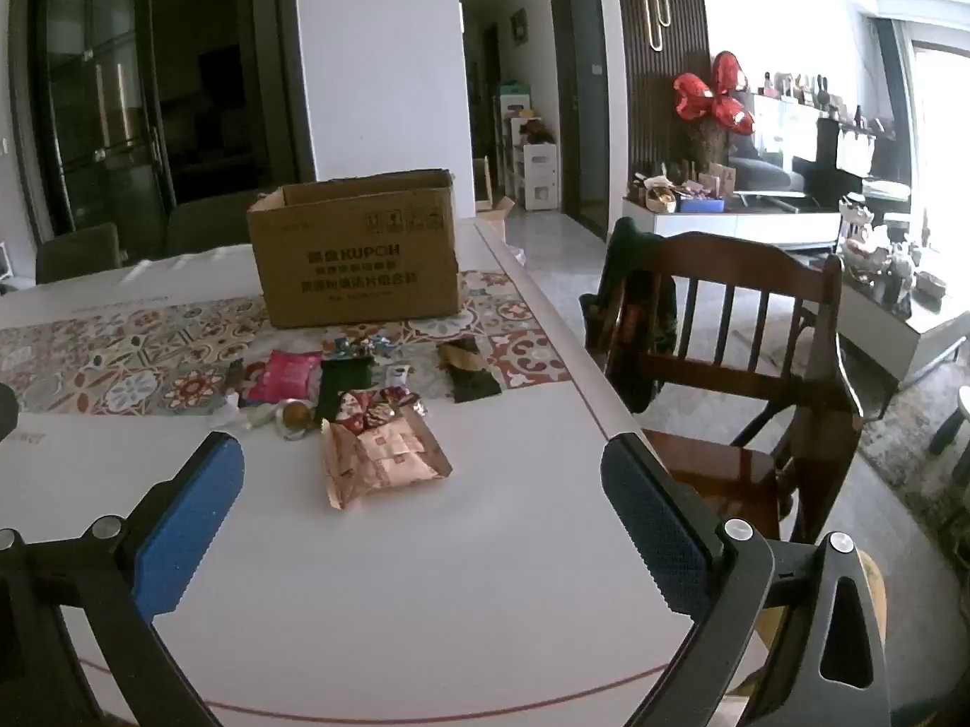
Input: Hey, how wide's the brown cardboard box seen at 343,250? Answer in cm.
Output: 22.6 centimeters
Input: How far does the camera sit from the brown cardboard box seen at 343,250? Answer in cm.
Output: 46.9 centimeters
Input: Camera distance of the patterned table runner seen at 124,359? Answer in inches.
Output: 19.0 inches
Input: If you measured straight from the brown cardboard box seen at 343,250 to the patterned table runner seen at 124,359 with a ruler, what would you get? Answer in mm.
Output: 341 millimeters
